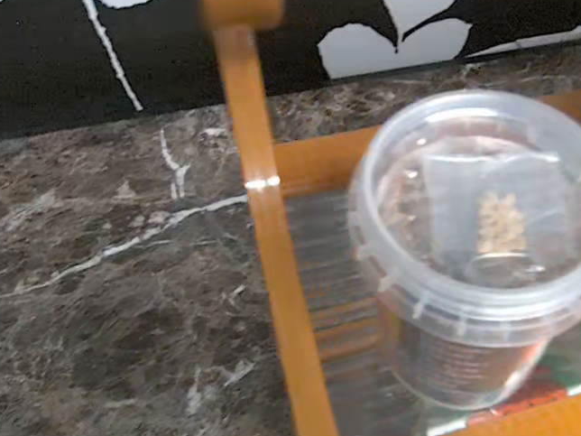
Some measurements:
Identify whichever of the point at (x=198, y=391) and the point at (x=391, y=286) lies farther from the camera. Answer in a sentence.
Depth comparison of the point at (x=198, y=391) and the point at (x=391, y=286): the farther is the point at (x=198, y=391).
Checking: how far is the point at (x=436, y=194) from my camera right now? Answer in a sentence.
The point at (x=436, y=194) has a depth from the camera of 0.155 m.
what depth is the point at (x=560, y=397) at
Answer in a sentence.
Relative to the camera, the point at (x=560, y=397) sits at a depth of 0.172 m.
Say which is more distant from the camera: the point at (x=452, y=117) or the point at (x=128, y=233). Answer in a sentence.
Ranking the point at (x=452, y=117) and the point at (x=128, y=233) by depth, the farther comes out as the point at (x=128, y=233).
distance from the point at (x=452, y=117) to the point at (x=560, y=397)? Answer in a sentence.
Going straight from the point at (x=452, y=117) to the point at (x=560, y=397) covers 0.087 m.
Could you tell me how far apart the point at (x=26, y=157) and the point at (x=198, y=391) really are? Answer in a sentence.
The point at (x=26, y=157) and the point at (x=198, y=391) are 0.232 m apart.
